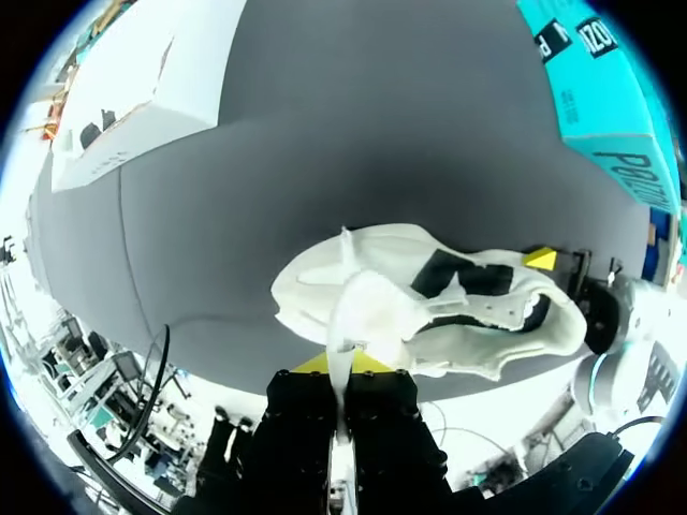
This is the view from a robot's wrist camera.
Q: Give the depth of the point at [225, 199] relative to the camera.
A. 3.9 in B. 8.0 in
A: B.
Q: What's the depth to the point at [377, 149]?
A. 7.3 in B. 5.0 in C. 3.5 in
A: A.
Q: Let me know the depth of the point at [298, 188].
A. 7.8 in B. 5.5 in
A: A.
